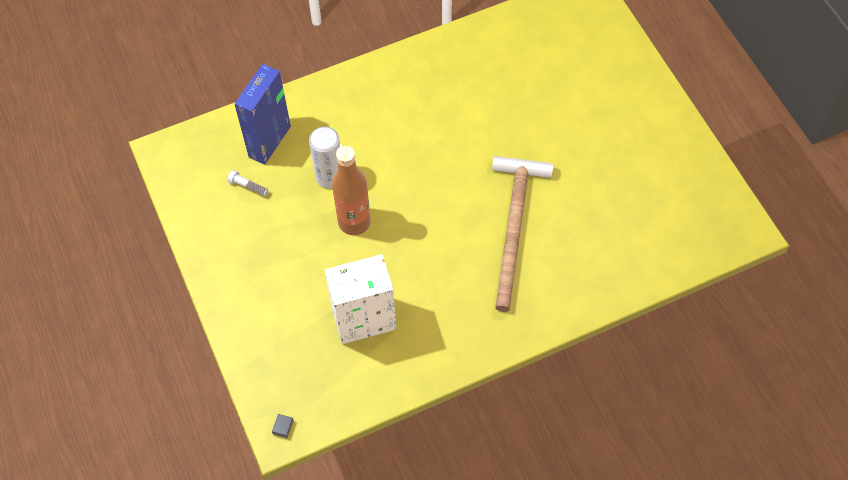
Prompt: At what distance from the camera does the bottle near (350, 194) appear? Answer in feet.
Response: 6.7 feet

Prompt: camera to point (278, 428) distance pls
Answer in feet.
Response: 6.5 feet

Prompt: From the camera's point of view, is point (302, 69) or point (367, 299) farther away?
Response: point (302, 69)

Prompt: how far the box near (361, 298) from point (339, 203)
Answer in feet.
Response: 0.7 feet

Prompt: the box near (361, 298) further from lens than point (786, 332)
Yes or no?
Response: no

